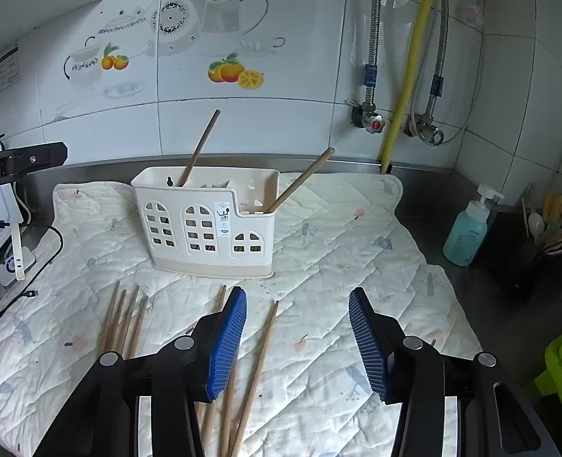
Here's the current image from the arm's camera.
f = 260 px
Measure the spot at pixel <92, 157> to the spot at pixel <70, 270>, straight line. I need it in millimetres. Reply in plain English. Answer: Straight-line distance, the spot at pixel <92, 157> to the spot at pixel <70, 270>: 254 mm.
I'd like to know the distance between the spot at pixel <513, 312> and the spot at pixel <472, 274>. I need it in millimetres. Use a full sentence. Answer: The actual distance between the spot at pixel <513, 312> and the spot at pixel <472, 274> is close to 118 mm.
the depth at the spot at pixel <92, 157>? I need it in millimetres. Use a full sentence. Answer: The spot at pixel <92, 157> lies at roughly 452 mm from the camera.
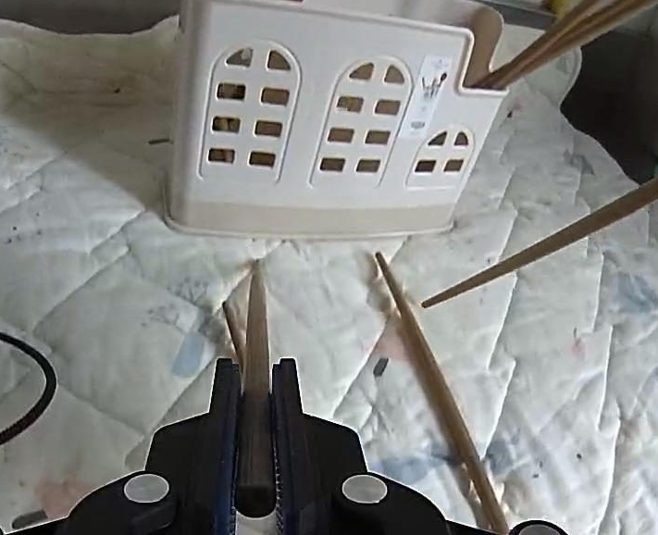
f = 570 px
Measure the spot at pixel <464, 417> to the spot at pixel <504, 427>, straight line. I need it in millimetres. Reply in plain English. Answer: Straight-line distance, the spot at pixel <464, 417> to the spot at pixel <504, 427>: 23 mm.
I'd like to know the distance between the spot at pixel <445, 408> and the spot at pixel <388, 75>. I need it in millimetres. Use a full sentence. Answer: The actual distance between the spot at pixel <445, 408> and the spot at pixel <388, 75> is close to 169 mm.
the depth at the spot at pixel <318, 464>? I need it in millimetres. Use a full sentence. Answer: The spot at pixel <318, 464> lies at roughly 89 mm from the camera.
